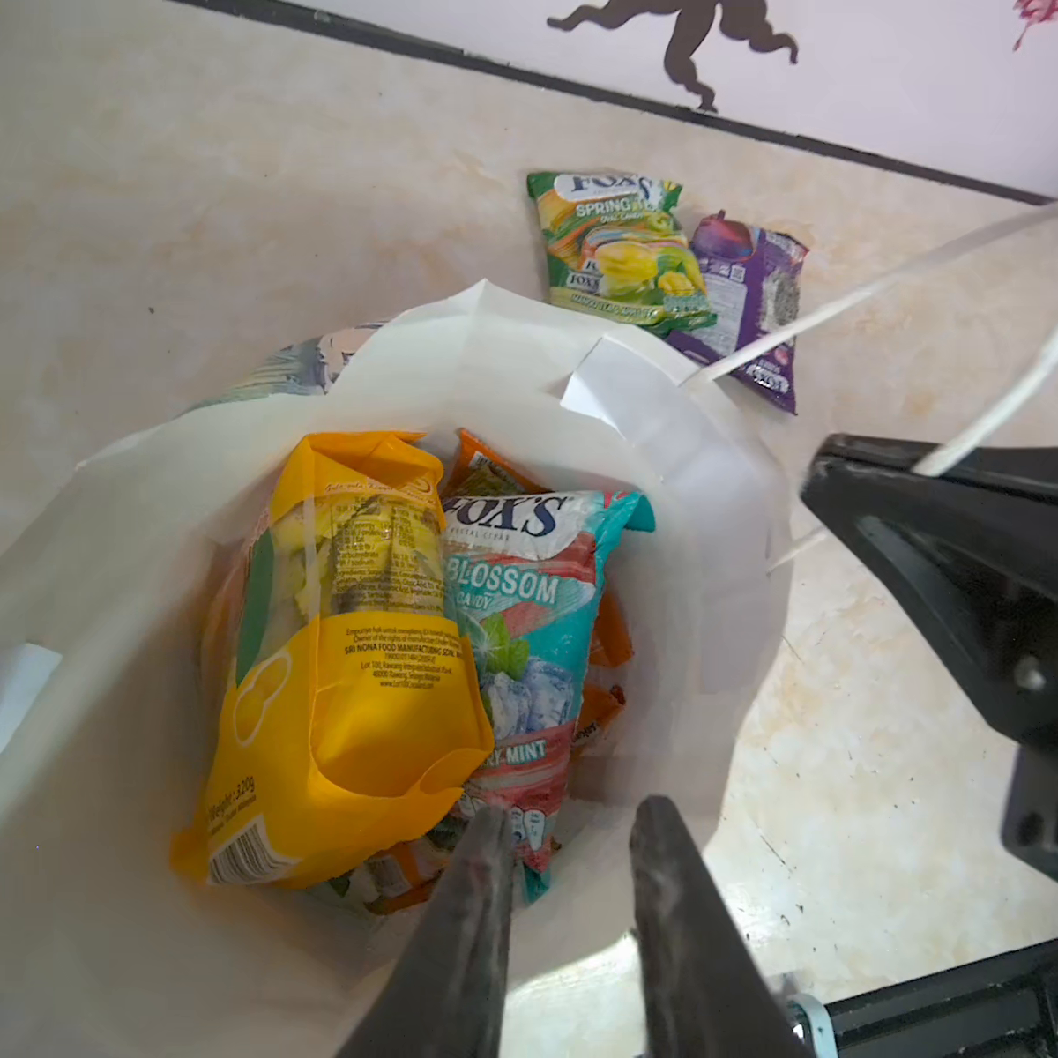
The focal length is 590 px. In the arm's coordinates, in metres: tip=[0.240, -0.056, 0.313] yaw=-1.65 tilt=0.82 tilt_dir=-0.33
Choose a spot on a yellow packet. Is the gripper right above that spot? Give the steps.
Yellow packet: pixel (340, 677)
Going straight down, the gripper lands at: (470, 772)
Offset right in the image: about -0.046 m
Offset up in the image: about 0.029 m
Image right, in the arm's axes = (cos(yaw), sin(yaw)) = (cos(-1.65), sin(-1.65)) = (-0.079, -0.997)
Image up, in the arm's axes = (-sin(yaw), cos(yaw)) = (0.997, -0.079)
Move = offset right * image right + offset up * image up = -0.046 * (-0.079, -0.997) + 0.029 * (0.997, -0.079) = (0.033, 0.044) m
Goal = tip + move = (0.240, -0.056) + (0.033, 0.044) = (0.273, -0.012) m
Distance to move = sqrt(0.033^2 + 0.044^2) = 0.055 m
Lined up (within 0.02 m)? 0.055 >= 0.02, so no
